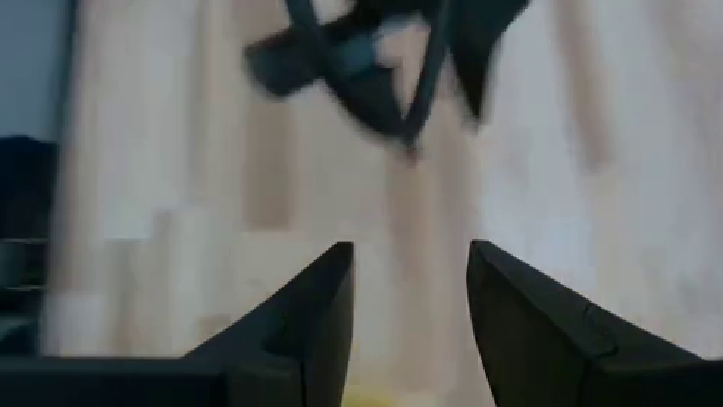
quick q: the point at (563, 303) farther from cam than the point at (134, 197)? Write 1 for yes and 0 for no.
0
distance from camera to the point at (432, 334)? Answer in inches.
15.9 inches
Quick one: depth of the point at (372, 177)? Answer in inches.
17.2 inches
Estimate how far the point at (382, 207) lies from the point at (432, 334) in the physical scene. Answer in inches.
4.6 inches
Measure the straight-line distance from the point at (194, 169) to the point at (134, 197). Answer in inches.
2.5 inches
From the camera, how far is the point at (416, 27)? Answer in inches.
18.0 inches
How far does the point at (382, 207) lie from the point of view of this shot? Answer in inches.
16.9 inches
